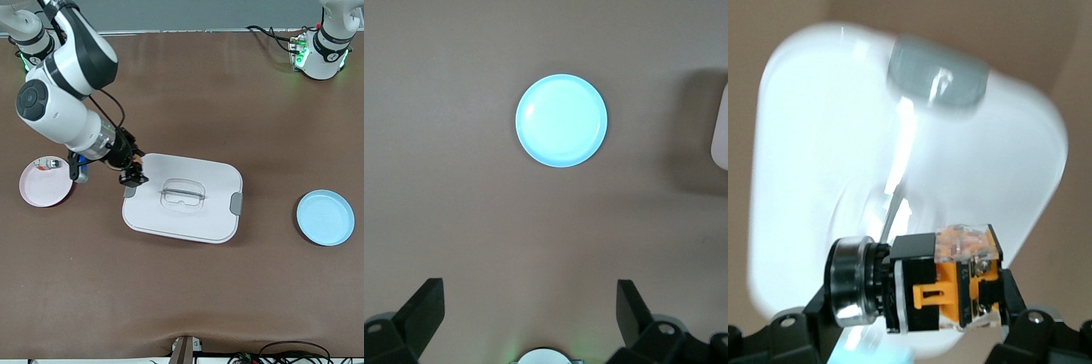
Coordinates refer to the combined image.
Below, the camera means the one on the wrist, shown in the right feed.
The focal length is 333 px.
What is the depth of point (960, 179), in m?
0.27
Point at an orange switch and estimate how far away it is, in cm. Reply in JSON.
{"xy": [942, 287], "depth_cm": 12.1}
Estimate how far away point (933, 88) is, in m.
0.23
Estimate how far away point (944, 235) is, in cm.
14.5
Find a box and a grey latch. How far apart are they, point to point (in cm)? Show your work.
Box: at (830, 134), depth ≈ 25.1 cm
Grey latch: at (939, 82), depth ≈ 22.4 cm
Offset across the image ≈ 8.9 cm
Depth offset = 25.1 - 22.4 = 2.7 cm
Total distance = sqrt(offset across the image^2 + depth offset^2) = sqrt(8.9^2 + 2.7^2) = 9.3 cm
